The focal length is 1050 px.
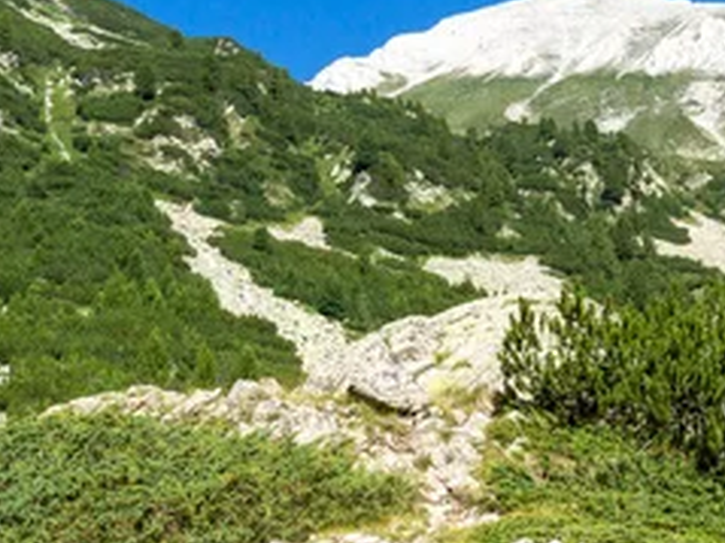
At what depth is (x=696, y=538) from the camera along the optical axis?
11.1 meters

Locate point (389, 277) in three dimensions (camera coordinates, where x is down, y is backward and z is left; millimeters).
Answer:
(241, -37919, -1030)

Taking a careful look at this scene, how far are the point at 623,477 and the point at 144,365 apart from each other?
13.7 metres

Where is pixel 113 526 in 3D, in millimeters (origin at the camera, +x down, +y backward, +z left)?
(2854, -12189, 2715)

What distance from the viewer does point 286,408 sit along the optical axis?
16324mm

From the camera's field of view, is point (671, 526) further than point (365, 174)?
No

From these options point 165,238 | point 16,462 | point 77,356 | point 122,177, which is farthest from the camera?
point 122,177

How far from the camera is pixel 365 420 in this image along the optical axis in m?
16.0

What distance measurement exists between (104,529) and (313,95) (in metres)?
55.1

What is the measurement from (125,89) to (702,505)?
152 ft

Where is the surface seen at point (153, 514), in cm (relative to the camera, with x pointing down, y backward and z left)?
(277, -1236, 233)

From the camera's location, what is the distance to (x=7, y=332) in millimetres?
25478

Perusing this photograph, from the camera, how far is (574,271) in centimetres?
4527

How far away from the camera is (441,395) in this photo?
1699cm

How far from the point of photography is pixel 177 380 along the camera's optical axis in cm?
2370

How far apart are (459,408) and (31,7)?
6782cm

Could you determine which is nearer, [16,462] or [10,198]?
[16,462]

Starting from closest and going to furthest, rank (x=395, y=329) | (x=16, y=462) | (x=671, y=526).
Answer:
1. (x=671, y=526)
2. (x=16, y=462)
3. (x=395, y=329)

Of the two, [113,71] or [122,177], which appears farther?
[113,71]

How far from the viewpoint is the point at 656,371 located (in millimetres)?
15127

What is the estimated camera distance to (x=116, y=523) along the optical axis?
40.1 feet

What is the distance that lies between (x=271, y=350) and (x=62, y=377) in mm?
6294

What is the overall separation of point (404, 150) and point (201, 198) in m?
14.8
